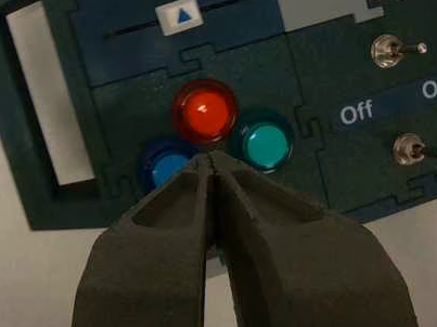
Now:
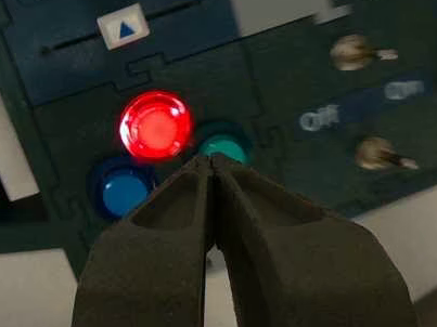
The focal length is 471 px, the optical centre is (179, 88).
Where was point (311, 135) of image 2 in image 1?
[350, 129]
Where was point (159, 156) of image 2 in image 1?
[207, 140]
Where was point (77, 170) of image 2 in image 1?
[129, 150]
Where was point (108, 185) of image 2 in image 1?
[157, 166]
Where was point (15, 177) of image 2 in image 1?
[57, 172]
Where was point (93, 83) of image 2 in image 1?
[149, 68]
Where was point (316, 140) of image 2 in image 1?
[354, 133]
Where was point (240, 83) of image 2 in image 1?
[283, 75]
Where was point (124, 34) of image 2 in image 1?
[180, 21]
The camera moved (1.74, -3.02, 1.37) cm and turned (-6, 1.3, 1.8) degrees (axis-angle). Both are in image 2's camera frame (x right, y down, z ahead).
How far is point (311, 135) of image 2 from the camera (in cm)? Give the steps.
Match in image 1: (350, 129)
Lens distortion: small
Corrected for the turn = (350, 129) rotated by (6, -1.3, -1.8) degrees = (338, 74)
Disparity in y = 74 - 135 = -61 px
Pixels from centre = 74 - 88 = -14 px
Depth = (focal length · move down - pixels from centre · move ahead) / disparity = (471 · (-3.02) - (-14) · 1.37) / (-61) = (-1422.42 - (-19.18)) / (-61) = -1403.24 / (-61) = 23.0 cm
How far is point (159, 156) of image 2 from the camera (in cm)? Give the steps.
Match in image 1: (207, 140)
Lens distortion: small
Corrected for the turn = (207, 140) rotated by (6, -1.3, -1.8) degrees = (197, 90)
Disparity in y = 90 - 156 = -66 px
Pixels from centre = 90 - 88 = 2 px
Depth = (focal length · move down - pixels from centre · move ahead) / disparity = (471 · (-3.02) - 2 · 1.37) / (-66) = (-1422.42 - 2.74) / (-66) = -1425.16 / (-66) = 21.6 cm
